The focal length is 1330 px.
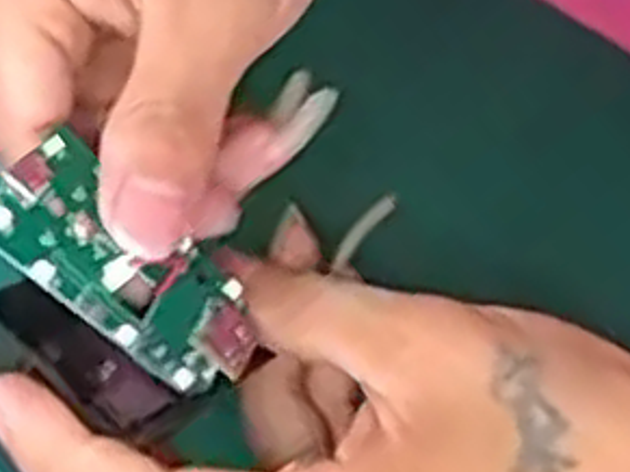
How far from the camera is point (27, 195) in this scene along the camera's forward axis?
0.880ft

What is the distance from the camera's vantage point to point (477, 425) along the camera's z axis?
271mm

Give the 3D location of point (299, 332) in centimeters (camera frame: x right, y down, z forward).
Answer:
(-0.3, 2.1, 29.3)

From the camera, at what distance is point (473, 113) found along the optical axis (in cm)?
37.9

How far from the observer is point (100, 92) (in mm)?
305

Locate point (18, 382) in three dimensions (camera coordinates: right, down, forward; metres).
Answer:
(-0.058, 0.028, 0.259)

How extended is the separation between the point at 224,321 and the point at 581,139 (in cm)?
13.6

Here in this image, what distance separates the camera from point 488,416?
272 mm

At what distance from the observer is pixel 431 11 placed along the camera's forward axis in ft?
1.253

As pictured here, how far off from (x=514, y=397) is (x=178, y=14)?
0.347ft

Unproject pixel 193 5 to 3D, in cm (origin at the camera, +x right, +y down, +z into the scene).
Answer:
(-2.6, -4.9, 27.9)

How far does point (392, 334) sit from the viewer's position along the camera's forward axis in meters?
0.285

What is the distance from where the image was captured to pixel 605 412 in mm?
276

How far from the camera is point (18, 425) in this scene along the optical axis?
0.256 meters
